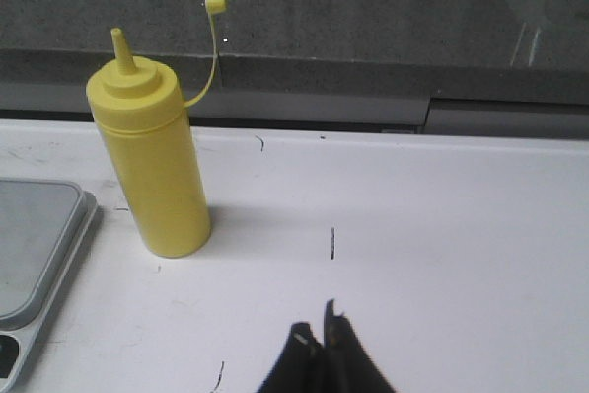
Is the bottle more than 20 cm from the gripper's fingertips in a straight line? Yes.
quick one: in the image, would the bottle go down or up to get to the scale at pixel <46, 216>? down
which way sideways does the scale at pixel <46, 216> need to go in the picture to line up with the gripper? right
Looking at this image, if the gripper moves 69 cm forward, will the fingertips travel beyond the scale at pixel <46, 216>? Yes.
